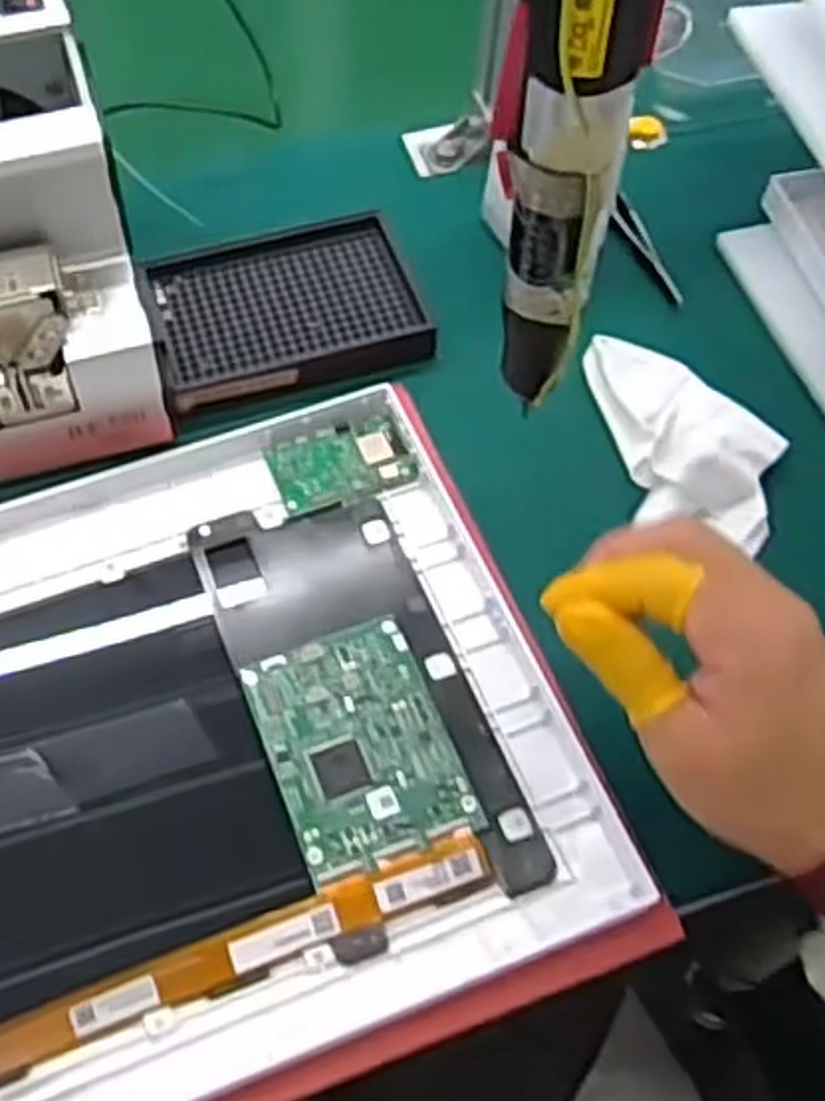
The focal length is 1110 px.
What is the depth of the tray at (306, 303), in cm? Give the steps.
Opposite edges: (156, 343), (413, 284)
True size ≈ 13.6 cm
Apparent size = √((413 − 156)² + (343 − 284)²) = 264 px
Distance from the camera = focal length × true size / apparent size = 1110 × 13.6 / 264 = 57.2 cm
